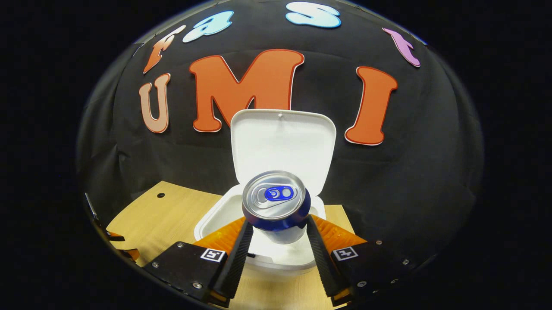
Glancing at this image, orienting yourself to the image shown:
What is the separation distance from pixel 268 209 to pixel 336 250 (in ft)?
0.20

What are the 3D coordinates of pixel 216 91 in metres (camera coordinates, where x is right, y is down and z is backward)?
(-0.157, -0.238, -0.313)

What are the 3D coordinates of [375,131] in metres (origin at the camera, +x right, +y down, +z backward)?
(0.263, -0.110, -0.287)

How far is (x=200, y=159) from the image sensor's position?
452 millimetres

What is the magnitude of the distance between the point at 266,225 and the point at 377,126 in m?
0.37

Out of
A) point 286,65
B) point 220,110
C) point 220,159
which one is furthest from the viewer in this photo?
point 220,159

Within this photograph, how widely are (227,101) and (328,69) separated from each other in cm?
27.3

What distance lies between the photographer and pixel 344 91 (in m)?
0.26

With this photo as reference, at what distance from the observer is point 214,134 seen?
1.274ft

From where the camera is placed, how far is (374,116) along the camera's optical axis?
270 mm

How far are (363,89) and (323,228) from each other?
0.35 metres

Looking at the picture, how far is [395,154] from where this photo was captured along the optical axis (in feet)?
0.97

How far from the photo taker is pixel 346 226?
35.8 cm

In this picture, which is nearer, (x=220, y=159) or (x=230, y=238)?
(x=230, y=238)

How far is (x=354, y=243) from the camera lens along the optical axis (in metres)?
0.08

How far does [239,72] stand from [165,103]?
0.33 metres

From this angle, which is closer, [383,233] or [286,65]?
[286,65]

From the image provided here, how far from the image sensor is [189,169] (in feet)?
1.62

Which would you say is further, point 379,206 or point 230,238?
point 379,206

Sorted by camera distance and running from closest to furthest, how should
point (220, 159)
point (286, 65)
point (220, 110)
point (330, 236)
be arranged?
point (330, 236), point (286, 65), point (220, 110), point (220, 159)

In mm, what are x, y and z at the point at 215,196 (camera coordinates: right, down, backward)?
(-228, 125, -519)

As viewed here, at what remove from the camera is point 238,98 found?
1.039ft

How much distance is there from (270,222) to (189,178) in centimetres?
55.0
